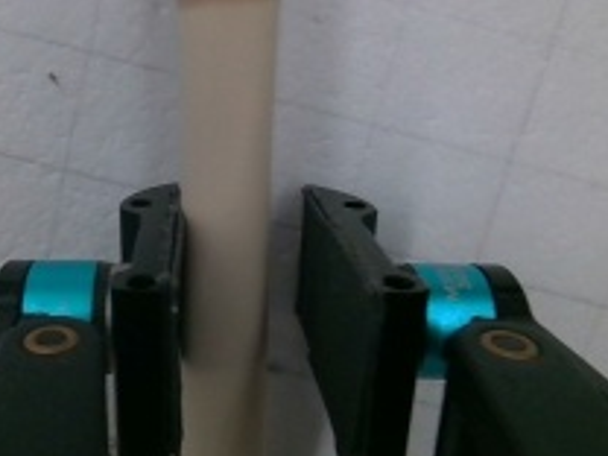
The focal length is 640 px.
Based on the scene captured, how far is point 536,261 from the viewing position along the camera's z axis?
12.2cm

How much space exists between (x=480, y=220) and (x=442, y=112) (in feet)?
0.07

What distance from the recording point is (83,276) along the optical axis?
3.01 inches

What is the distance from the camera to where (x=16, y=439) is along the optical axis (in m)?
0.05

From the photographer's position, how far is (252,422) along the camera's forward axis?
3.67 inches

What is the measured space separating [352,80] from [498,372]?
56 millimetres

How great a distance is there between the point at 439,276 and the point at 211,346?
0.03m

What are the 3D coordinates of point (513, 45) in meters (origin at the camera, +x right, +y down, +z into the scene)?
(0.034, -0.030, 0.111)

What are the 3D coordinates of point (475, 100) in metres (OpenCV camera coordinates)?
(0.028, -0.021, 0.113)

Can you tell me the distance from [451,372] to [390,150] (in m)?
0.05

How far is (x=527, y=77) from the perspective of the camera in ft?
0.37

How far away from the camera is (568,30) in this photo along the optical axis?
0.11 m

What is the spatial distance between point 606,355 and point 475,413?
7.0cm

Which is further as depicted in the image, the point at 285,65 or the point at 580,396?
the point at 285,65

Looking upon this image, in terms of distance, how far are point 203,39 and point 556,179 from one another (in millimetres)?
70

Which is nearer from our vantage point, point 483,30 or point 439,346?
point 439,346

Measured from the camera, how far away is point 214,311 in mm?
88

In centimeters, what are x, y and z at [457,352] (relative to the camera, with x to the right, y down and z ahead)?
(1.6, 1.4, 7.5)

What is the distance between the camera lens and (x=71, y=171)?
4.00 inches

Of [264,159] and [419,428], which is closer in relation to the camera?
[264,159]

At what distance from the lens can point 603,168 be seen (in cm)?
12.0
